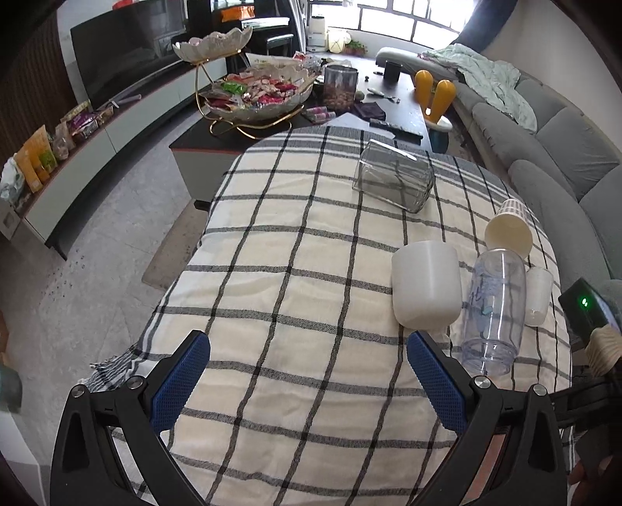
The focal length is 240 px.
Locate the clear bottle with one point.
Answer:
(493,308)

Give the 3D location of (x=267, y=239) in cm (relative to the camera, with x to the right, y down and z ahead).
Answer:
(-4.5, -2.8, 25.9)

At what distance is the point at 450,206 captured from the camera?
0.986ft

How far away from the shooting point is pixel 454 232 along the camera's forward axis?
0.28 metres

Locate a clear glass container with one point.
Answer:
[395, 181]

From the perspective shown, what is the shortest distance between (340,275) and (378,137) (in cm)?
29.8

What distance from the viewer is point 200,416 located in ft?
0.54

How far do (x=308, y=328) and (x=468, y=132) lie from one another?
71.46 inches

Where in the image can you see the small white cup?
[538,295]

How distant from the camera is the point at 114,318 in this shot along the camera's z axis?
0.68 m

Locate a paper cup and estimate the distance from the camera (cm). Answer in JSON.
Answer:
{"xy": [509, 231], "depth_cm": 22.7}

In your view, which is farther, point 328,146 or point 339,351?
point 328,146

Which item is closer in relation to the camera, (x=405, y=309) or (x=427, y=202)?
(x=405, y=309)

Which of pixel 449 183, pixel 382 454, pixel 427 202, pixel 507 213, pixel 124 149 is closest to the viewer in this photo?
pixel 382 454

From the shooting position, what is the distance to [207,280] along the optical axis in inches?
9.13

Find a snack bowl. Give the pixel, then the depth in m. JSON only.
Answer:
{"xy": [258, 99], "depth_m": 0.469}

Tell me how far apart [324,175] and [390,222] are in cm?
11.3

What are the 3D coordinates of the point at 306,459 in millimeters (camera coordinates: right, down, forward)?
(-2, 164, 152)

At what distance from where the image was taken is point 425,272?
0.610 ft

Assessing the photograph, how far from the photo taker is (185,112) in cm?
148.1

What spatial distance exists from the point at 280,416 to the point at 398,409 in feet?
0.34

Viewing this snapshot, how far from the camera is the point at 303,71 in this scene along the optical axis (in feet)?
1.65
